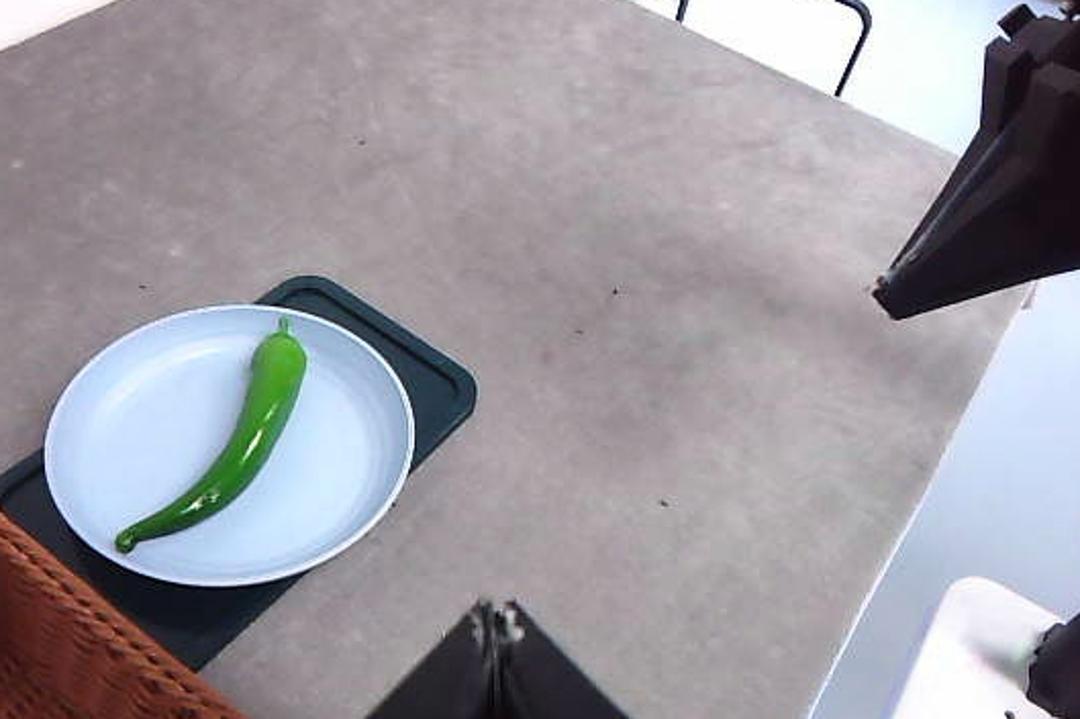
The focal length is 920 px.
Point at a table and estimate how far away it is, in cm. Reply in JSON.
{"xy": [646, 262], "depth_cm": 70.0}
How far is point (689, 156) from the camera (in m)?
0.786
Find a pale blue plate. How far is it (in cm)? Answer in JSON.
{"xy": [117, 393], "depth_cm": 55.3}
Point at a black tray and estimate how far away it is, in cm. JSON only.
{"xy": [423, 374], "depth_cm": 60.0}
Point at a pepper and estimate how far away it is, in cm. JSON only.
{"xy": [221, 464], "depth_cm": 52.3}
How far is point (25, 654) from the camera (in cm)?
44.3
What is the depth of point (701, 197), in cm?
75.5
